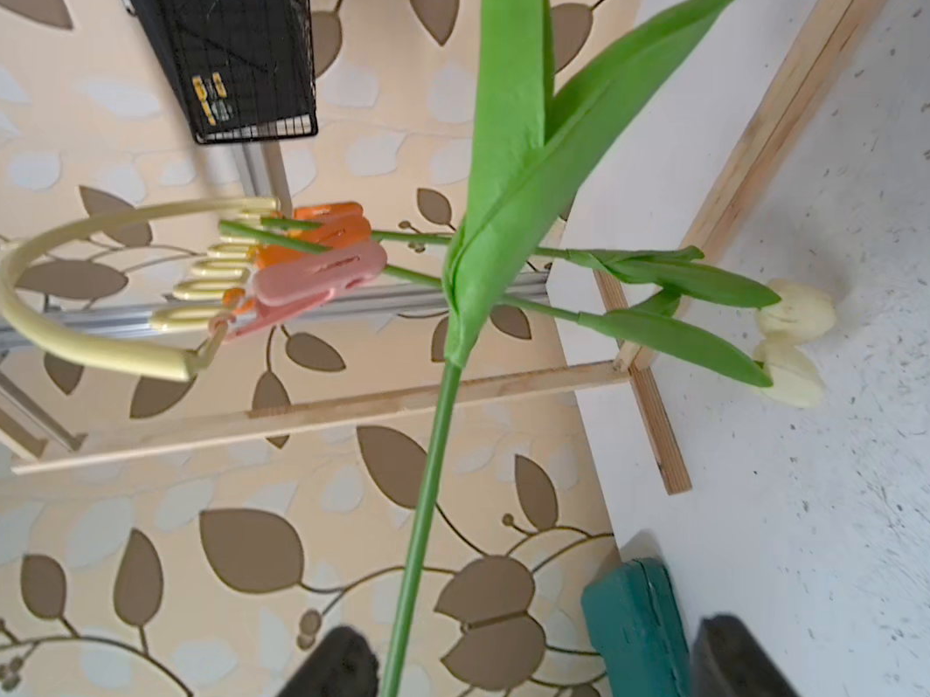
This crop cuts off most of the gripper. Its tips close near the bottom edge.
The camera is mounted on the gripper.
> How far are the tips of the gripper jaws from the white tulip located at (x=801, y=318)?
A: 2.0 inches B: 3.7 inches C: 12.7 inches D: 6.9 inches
C: 12.7 inches
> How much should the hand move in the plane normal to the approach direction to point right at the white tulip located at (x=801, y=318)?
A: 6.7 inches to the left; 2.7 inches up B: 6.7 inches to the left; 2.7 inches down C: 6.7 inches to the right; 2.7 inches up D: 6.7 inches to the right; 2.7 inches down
D: 6.7 inches to the right; 2.7 inches down
